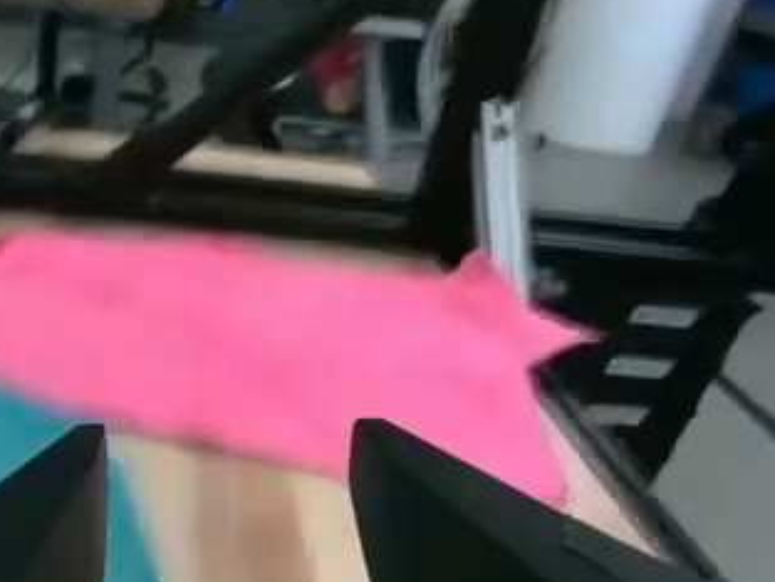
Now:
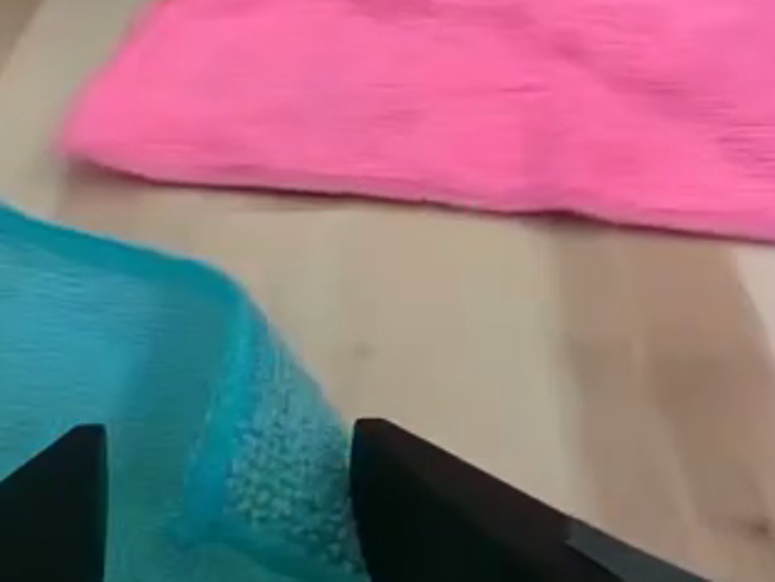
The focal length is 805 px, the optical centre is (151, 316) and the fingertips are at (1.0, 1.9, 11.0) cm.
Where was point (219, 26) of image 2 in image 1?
out of view
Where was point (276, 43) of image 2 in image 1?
[31, 308]
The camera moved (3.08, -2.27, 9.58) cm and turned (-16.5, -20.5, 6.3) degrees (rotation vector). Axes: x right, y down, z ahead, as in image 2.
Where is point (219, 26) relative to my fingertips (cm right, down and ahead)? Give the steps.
In image 1: out of view, so can't triangulate
Depth ≈ 28.8 cm
Right of the camera = (x - centre x) · depth / focal length = (219 - 151) · 28.8 / 805 = 2.4 cm
Down from the camera = (y - centre y) · depth / focal length = (26 - 316) · 28.8 / 805 = -10.4 cm
Offset = (right, down, depth) - fingertips = (2.4, -10.4, 28.8) - (1.0, 1.9, 11.0) = (1.4, -12.3, 17.8) cm
Between the fingers? no
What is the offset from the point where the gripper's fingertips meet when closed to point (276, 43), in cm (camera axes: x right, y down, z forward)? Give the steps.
In image 1: (31, 308)
Lens distortion: small
Without the rotation = (31, 308) rotated by (16.5, 20.5, -6.3) degrees = (311, 63)
Disparity in x = 311 - 276 = 35 px
Pixels from centre = 311 - 151 = 160 px
Depth = (focal length · move right - pixels from centre · move ahead) / disparity = (805 · 3.08 - 160 · 9.58) / 35 = (2479.4 - 1532.8) / 35 = 946.6 / 35 = 27.0 cm
Right of the camera = (x - centre x) · depth / focal length = (276 - 151) · 27.0 / 805 = 4.2 cm
Down from the camera = (y - centre y) · depth / focal length = (43 - 316) · 27.0 / 805 = -9.2 cm
Offset = (right, down, depth) - fingertips = (4.2, -9.2, 27.0) - (1.0, 1.9, 11.0) = (3.2, -11.1, 16.0) cm
Between the fingers? no
